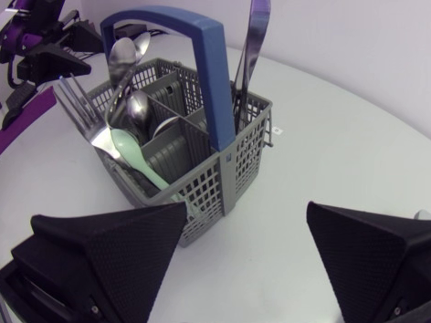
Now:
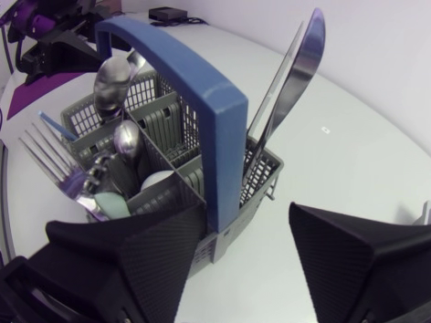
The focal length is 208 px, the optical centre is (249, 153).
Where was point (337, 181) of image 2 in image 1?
[284, 198]
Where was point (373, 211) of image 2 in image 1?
hidden
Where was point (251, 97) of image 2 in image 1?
hidden
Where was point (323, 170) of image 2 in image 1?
[265, 185]
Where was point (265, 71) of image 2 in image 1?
hidden
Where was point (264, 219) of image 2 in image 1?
[177, 258]
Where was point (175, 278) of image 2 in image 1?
on the gripper
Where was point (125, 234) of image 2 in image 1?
on the gripper
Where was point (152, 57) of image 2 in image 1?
moved
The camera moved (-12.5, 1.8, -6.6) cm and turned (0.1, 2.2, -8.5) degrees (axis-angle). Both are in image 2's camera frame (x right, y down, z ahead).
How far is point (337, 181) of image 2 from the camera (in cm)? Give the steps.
In image 1: (284, 198)
Lens distortion: too large to triangulate
Depth ≈ 33.1 cm
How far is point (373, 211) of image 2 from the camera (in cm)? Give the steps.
In image 1: hidden, so can't triangulate
Depth ≈ 30.0 cm
